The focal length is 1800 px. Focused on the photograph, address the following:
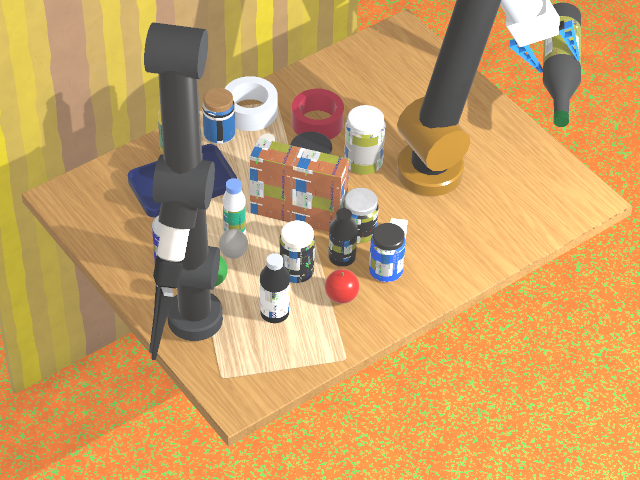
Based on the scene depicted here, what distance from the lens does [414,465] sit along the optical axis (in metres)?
4.22

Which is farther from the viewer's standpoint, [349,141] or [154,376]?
[154,376]

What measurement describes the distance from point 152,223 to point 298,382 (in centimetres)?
41.2

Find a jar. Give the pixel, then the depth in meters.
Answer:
[364, 139], 3.570 meters

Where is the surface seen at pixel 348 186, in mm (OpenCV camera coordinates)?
(57, -108, 3630)

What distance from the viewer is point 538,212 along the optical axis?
359.3cm

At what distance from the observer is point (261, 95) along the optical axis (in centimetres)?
377.1

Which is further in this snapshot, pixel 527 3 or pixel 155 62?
pixel 527 3

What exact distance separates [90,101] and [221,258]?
0.62 metres

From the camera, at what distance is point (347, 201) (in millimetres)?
3472

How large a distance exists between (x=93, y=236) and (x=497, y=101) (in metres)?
0.91

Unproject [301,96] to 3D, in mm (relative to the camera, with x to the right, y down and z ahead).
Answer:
(-38, -297, 3731)

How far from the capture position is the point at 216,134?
12.047 ft

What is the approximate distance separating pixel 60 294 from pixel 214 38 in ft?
2.37

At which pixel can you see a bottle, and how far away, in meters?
(343, 238), 3.427 meters

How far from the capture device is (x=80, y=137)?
3895 mm

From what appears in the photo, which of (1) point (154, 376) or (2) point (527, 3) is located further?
(1) point (154, 376)

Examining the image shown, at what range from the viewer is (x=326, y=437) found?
4.27 meters

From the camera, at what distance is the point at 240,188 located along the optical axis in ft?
11.28
